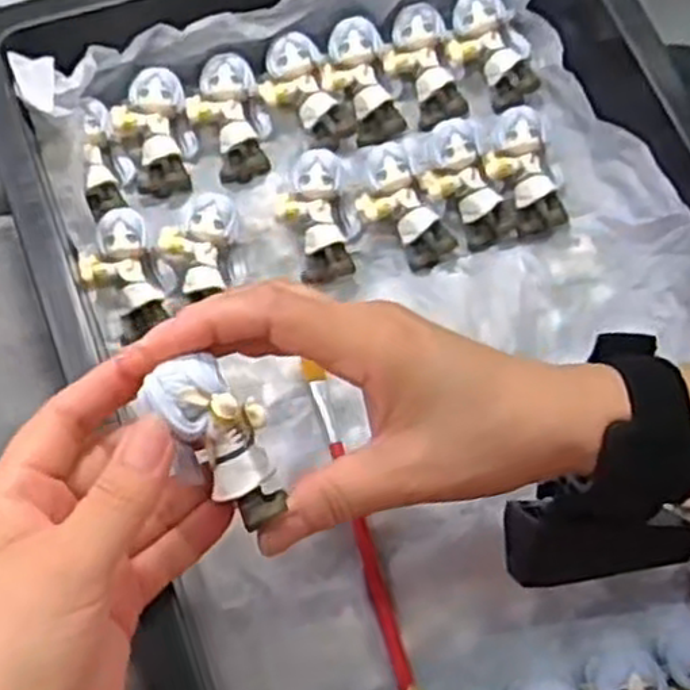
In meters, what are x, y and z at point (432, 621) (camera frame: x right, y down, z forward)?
(0.037, 0.121, 0.393)

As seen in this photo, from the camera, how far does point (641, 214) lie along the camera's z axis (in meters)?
0.46

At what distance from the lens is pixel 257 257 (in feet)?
1.53

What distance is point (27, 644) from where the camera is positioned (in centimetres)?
24.4

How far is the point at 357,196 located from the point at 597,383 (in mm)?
188

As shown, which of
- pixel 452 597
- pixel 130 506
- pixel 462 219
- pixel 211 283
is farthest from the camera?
pixel 462 219

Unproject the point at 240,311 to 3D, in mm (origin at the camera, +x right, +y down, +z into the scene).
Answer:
(-33, -9, 292)

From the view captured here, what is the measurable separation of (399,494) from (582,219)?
0.23m

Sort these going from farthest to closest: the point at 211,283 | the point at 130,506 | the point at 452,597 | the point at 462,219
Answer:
the point at 462,219
the point at 211,283
the point at 452,597
the point at 130,506

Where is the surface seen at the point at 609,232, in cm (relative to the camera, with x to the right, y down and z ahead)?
(13.0, -5.4, 47.5)

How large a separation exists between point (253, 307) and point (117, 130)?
0.21 meters

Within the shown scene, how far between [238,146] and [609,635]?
0.29 m

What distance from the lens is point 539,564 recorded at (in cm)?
34.9

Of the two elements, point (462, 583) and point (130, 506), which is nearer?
point (130, 506)

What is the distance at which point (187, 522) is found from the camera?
315 mm

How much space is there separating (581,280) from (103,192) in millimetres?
239

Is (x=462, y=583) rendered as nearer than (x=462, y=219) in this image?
Yes

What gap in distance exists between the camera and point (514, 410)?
12.36 inches

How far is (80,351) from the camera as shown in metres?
0.36

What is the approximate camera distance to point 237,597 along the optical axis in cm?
38.2

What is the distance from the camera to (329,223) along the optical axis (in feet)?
1.49

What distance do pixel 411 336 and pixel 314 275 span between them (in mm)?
159

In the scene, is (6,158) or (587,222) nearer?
(6,158)
